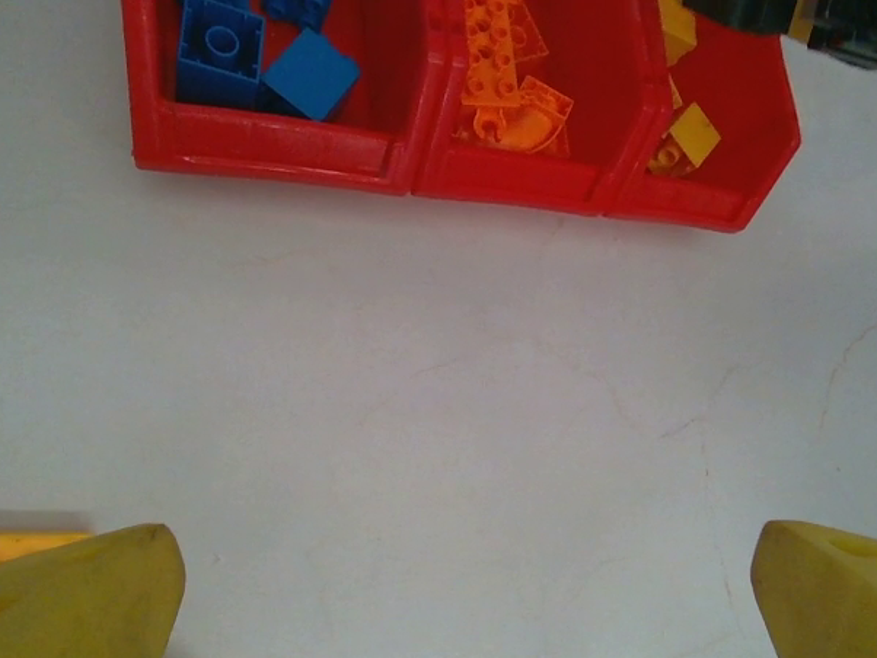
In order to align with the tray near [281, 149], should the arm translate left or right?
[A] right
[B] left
B

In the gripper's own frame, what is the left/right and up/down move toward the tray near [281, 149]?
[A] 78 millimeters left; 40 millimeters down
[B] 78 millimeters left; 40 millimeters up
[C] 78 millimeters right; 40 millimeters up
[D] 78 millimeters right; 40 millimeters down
B

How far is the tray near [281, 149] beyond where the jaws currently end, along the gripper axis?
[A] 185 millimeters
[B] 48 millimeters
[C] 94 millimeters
A

